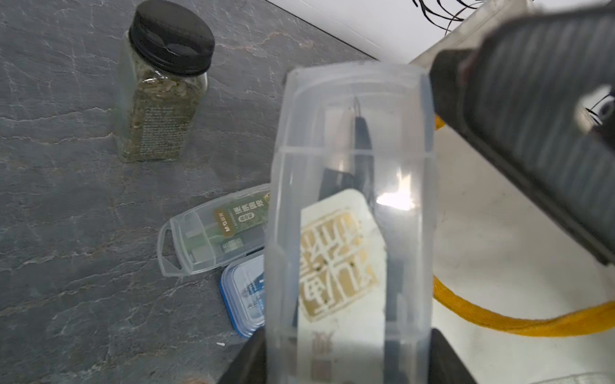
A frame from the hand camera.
the green label at pixel (216, 233) z-depth (centimetres) ... 23.4
the point at (417, 328) observed depth (centimetres) ... 7.7
3D distance between the point at (417, 328) and the point at (93, 345) (centimetres) ... 18.9
estimated depth of the point at (93, 345) (centimetres) ... 19.3
depth at the point at (476, 3) (centimetres) ... 50.6
the point at (471, 336)/the point at (168, 249) closer to camera ... point at (168, 249)
